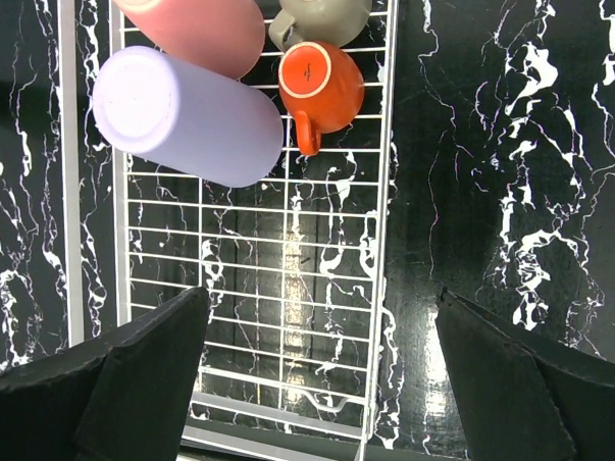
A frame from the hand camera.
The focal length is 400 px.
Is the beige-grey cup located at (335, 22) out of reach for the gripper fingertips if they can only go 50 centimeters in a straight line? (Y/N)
N
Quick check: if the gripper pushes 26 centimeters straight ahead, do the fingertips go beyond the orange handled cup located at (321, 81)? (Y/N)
Y
